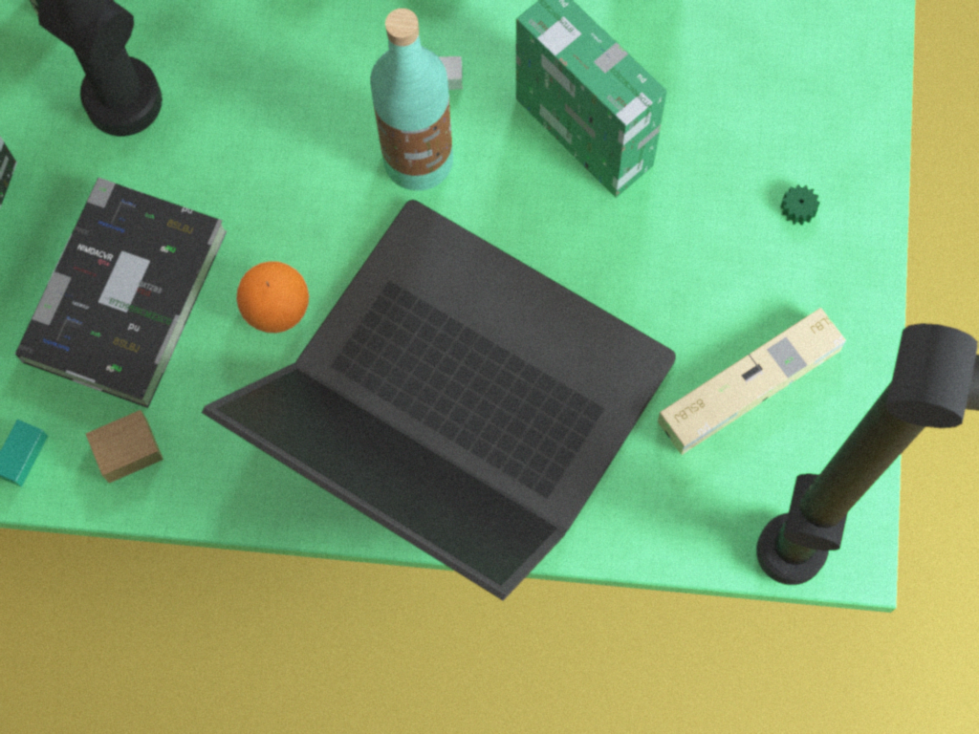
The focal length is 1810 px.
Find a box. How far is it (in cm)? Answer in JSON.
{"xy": [750, 380], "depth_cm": 183.1}
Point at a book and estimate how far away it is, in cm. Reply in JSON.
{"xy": [121, 292], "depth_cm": 187.3}
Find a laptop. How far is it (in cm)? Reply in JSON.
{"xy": [456, 399], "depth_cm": 185.3}
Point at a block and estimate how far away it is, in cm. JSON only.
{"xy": [453, 72], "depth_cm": 194.9}
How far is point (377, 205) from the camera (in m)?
1.933
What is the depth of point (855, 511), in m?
1.825
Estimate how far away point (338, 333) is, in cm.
187.7
